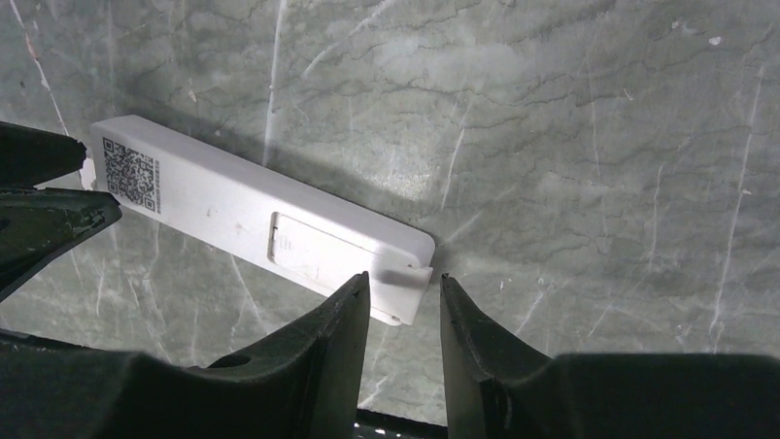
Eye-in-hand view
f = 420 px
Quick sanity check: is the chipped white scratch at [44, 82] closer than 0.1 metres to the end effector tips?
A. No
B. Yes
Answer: A.
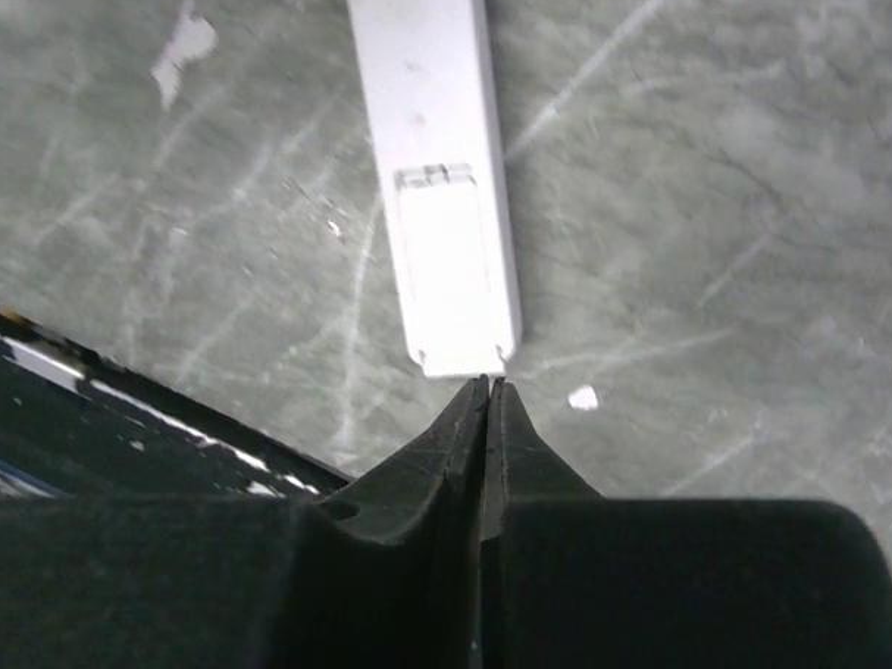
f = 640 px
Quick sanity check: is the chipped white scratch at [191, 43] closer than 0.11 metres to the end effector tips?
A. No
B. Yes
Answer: A.
